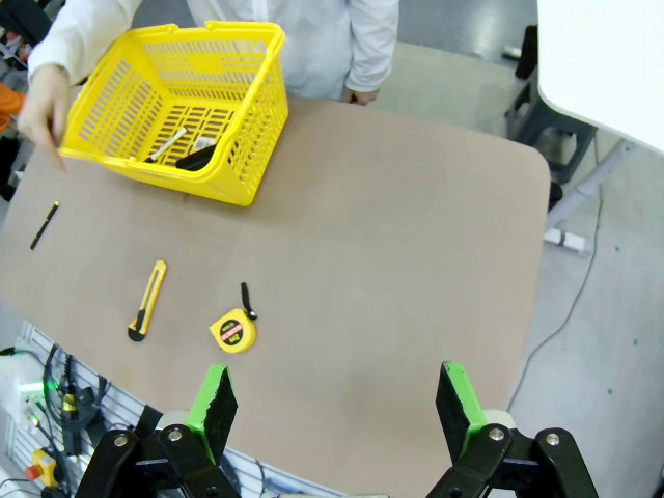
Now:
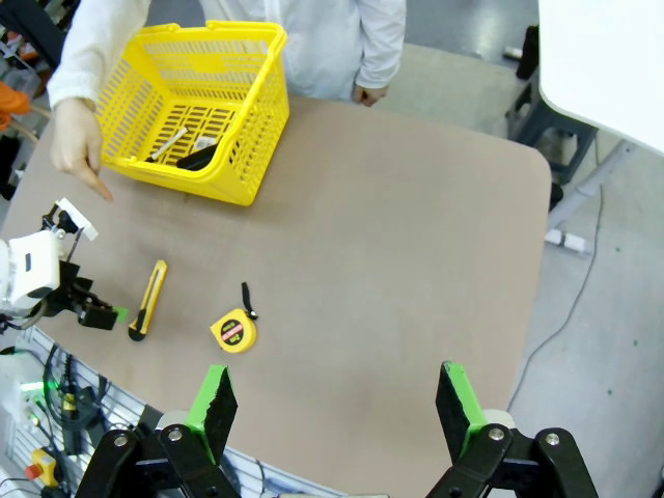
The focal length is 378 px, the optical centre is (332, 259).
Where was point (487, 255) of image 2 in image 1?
[486, 255]
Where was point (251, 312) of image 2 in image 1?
[250, 312]
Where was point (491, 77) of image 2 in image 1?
[490, 76]
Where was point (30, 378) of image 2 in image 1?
[30, 378]
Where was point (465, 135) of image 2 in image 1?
[464, 135]
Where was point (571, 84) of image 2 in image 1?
[570, 84]
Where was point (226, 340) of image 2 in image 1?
[226, 340]
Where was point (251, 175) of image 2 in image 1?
[250, 175]
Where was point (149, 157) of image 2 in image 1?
[149, 157]
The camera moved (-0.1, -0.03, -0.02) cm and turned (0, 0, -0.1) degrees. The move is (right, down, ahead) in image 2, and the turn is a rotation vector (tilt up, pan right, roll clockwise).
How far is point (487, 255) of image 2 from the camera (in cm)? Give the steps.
Same point in image 1: (486, 255)
Lens distortion: too large to triangulate
Depth ≈ 52.4 cm
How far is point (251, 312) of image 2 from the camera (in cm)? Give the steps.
Same point in image 1: (250, 312)
Lens distortion: small
With the camera's turn undone = (250, 312) rotated by (0, 0, 0.1) degrees = (250, 312)
Disparity in x = 250 - 251 = -1 px, too small to triangulate
Depth ≈ 55.0 cm
